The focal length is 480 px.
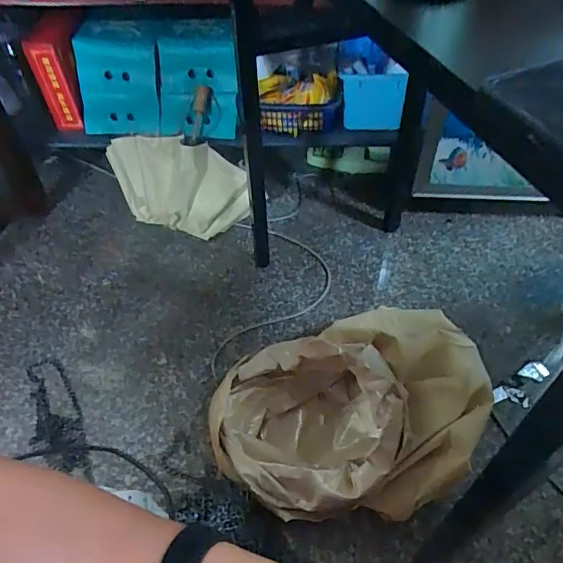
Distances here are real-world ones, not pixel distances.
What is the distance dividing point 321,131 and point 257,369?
2.275ft

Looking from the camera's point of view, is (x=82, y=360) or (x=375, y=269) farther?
(x=375, y=269)

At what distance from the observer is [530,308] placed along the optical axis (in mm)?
1101

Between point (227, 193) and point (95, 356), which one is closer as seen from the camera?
point (95, 356)

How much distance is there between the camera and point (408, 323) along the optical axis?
2.997 feet

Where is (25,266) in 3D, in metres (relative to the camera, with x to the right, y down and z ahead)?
(-0.647, -0.034, 1.228)

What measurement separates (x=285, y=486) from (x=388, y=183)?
849mm

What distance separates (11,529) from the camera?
275 mm

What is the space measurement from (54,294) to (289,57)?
828 mm

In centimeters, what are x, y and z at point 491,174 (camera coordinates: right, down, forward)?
(50.3, -25.3, 118.1)

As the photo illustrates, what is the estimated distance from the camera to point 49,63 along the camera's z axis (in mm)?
1257

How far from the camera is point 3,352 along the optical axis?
3.473 ft

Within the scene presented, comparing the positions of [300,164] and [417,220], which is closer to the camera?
[417,220]

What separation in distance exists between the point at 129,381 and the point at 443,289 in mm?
732

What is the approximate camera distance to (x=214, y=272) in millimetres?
1186

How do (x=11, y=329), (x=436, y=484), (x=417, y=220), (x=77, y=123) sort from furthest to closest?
1. (x=77, y=123)
2. (x=417, y=220)
3. (x=11, y=329)
4. (x=436, y=484)

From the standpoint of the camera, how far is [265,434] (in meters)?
0.889

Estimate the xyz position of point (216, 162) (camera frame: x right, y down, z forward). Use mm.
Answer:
(-154, -279, 1182)

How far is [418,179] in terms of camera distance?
1186mm

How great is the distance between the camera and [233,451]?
805 mm

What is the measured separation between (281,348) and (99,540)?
0.673 meters

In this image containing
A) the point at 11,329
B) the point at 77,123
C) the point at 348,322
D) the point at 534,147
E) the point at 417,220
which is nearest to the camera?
the point at 534,147

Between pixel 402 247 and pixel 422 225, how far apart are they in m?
0.091
